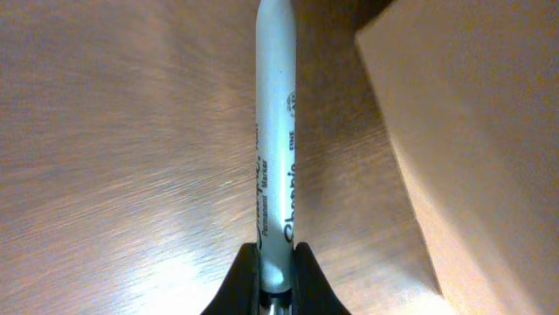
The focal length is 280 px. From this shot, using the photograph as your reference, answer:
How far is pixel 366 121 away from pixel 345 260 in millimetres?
67

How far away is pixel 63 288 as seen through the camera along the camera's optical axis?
14.2cm

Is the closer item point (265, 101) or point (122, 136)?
point (265, 101)

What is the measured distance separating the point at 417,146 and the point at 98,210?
0.148m

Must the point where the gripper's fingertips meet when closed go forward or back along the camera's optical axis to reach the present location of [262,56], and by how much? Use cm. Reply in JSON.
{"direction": "back", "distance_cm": 2.0}

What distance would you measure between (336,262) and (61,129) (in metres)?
0.140

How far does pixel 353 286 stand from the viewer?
140mm

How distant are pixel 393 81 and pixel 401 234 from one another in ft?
0.230

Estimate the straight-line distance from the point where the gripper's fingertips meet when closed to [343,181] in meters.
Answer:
0.050

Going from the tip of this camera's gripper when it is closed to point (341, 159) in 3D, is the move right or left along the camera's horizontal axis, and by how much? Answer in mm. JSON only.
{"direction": "right", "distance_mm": 28}

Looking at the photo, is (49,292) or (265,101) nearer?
(265,101)

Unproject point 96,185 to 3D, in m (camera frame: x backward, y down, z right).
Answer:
(-0.130, 0.012, -0.085)

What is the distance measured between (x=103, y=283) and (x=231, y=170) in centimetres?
9.0

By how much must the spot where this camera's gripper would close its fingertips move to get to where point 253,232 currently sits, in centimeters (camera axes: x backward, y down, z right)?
(-3.9, 0.1, -1.2)

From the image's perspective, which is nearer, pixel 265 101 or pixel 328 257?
pixel 265 101

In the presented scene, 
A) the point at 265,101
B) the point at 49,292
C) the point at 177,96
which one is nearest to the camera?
the point at 265,101

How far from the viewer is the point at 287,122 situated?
0.075 metres

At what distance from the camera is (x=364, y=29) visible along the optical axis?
0.377 ft

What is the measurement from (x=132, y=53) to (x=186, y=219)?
76 millimetres

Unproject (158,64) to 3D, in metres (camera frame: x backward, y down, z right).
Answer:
(-0.119, -0.039, -0.052)

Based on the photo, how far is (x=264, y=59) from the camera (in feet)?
0.244

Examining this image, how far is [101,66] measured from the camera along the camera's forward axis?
0.119 metres

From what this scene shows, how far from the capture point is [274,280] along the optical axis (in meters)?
0.078

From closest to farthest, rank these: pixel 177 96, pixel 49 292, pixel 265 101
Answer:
pixel 265 101
pixel 177 96
pixel 49 292

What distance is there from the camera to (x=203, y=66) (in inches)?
4.68

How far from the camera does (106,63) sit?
0.391ft

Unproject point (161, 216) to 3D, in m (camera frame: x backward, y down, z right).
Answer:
(-0.133, 0.027, -0.056)
